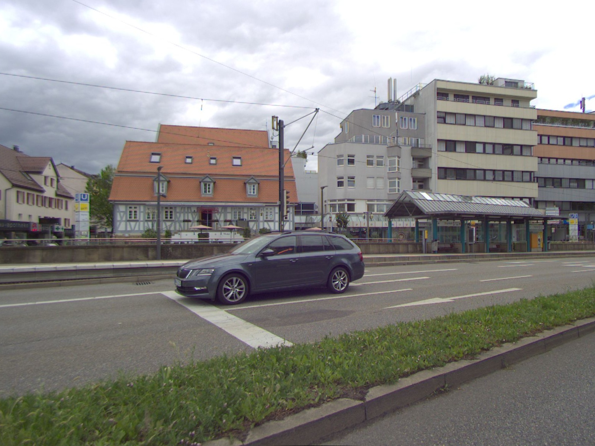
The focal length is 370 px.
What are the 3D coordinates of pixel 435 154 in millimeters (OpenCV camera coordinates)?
(19479, -9291, 50645)

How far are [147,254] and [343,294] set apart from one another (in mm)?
11794

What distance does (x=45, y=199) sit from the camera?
54675 mm

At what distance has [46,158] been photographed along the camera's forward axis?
5480 centimetres

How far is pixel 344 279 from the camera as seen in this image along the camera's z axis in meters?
8.92

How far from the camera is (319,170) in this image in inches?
2107

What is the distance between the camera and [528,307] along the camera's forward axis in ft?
18.4

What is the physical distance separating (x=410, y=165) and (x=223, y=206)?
27235 mm

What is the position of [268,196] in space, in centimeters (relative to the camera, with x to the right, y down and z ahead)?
(-306, -273, 3953)

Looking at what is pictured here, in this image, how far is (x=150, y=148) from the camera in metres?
42.0

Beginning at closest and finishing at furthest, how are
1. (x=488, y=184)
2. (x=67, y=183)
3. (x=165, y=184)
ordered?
(x=165, y=184), (x=488, y=184), (x=67, y=183)

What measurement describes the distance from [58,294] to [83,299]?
1128 millimetres

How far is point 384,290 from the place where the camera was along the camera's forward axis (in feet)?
29.4

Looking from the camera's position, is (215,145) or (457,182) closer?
(215,145)

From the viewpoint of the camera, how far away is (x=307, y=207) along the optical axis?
5590cm

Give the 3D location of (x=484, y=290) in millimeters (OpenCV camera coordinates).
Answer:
(4547, 1583, 8642)

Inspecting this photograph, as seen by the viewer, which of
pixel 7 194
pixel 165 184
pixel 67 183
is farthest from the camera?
pixel 67 183

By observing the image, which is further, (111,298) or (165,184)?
(165,184)

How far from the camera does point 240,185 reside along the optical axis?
1567 inches

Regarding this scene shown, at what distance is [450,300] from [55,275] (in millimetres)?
13539

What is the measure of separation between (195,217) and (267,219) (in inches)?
288

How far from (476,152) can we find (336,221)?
2326 cm

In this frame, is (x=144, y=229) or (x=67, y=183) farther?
(x=67, y=183)
